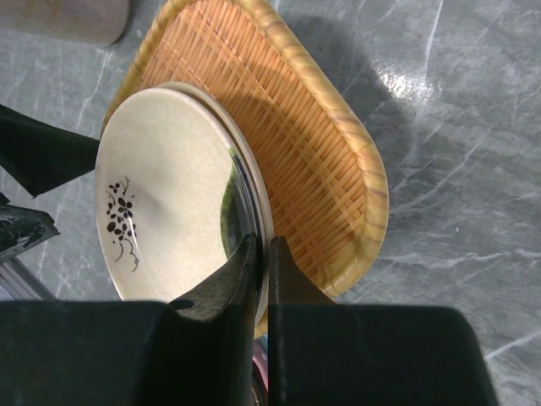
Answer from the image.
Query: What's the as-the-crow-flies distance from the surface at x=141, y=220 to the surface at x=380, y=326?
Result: about 21.2 centimeters
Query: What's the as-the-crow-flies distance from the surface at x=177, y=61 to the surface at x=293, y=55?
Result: about 9.4 centimeters
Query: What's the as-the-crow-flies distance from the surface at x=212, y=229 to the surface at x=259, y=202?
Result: about 4.8 centimeters
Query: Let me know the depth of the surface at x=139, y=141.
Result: about 19.4 centimeters
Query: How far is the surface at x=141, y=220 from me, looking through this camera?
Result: about 21.9 centimeters
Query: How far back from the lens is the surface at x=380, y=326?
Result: about 3.2 centimeters
